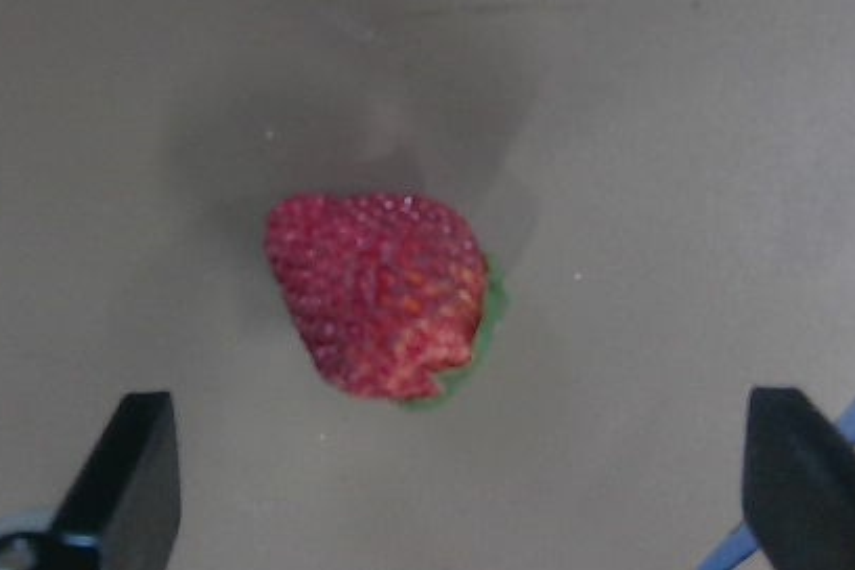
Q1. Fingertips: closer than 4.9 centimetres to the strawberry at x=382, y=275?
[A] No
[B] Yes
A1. B

